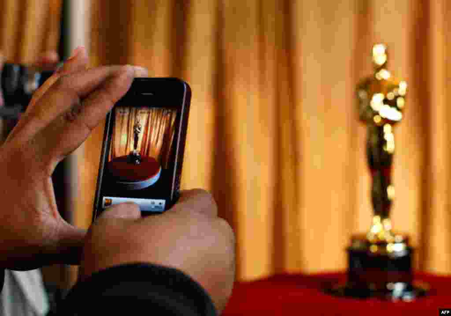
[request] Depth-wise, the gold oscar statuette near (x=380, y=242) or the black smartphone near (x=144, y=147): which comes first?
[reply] the black smartphone
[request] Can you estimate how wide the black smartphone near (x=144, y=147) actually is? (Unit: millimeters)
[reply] ~62 mm
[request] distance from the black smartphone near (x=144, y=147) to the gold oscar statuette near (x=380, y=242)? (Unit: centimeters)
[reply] ~49.6 cm
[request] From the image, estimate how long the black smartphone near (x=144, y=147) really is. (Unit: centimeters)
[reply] ~12.2 cm
